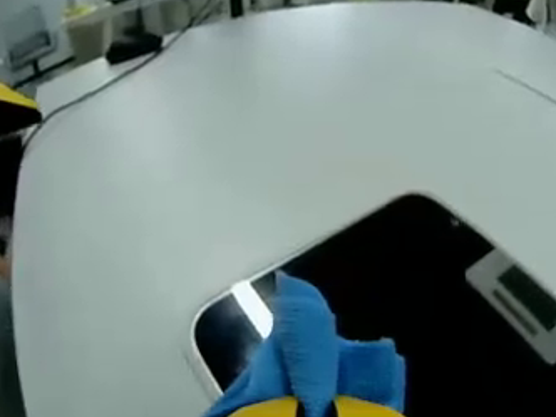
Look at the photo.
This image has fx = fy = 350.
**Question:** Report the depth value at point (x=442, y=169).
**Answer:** Roughly 234mm.

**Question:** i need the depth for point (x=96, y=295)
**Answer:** Roughly 174mm.

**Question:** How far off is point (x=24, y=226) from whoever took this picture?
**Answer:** Roughly 225mm.

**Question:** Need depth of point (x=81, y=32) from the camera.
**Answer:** Roughly 2067mm.

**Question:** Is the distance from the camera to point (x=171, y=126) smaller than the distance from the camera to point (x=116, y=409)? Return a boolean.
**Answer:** False

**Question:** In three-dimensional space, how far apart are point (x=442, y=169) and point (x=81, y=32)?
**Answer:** Roughly 2727mm.

